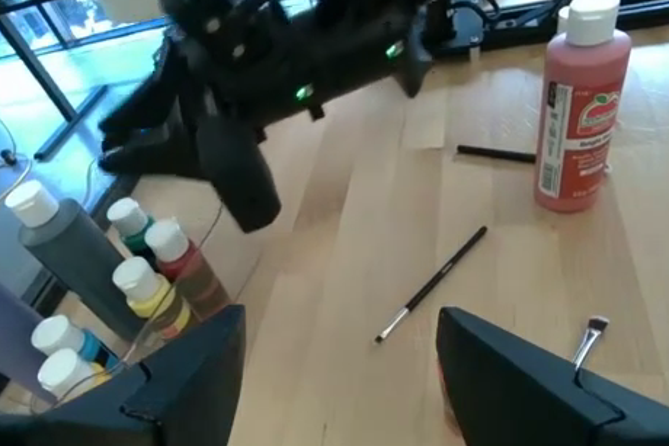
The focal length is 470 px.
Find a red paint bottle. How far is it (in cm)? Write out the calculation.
Location: (183, 266)
Opposite edges: (170, 279), (201, 256)
Apparent size = √((201 − 170)² + (279 − 256)²) = 39 px
Physical size ≈ 3.1 cm
Depth = focal length × physical size / apparent size = 470 × 3.1 / 39 = 37.4 cm
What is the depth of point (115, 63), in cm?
334.1
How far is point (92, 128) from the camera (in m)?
2.710
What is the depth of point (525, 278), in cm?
36.0
